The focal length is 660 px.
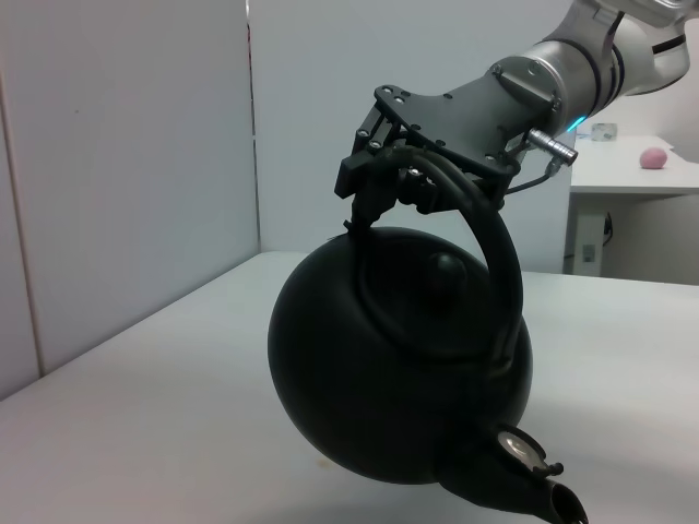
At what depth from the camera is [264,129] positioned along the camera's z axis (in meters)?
0.875

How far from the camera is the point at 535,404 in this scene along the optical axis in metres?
0.492

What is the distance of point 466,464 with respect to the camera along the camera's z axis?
27.3cm

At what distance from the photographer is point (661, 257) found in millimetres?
1782

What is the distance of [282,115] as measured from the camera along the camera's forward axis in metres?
0.863

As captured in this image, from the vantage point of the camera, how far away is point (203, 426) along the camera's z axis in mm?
473

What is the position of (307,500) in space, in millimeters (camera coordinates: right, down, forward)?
(-20, 138, 390)

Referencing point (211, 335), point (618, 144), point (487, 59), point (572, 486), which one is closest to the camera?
point (572, 486)

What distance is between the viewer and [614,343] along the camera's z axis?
593 mm

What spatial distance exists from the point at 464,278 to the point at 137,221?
451 mm

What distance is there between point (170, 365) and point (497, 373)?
14.23 inches

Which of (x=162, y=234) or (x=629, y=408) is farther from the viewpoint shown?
(x=162, y=234)

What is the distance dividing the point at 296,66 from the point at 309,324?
60.7 centimetres

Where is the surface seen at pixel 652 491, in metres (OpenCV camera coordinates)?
(0.180, 0.132, 0.390)

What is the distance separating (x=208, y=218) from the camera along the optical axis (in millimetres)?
786

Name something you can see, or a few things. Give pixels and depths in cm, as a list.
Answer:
- teapot (398, 367): 28.2 cm
- handle (494, 246): 27.3 cm

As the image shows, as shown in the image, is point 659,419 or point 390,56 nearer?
point 659,419

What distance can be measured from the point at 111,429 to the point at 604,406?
352 millimetres
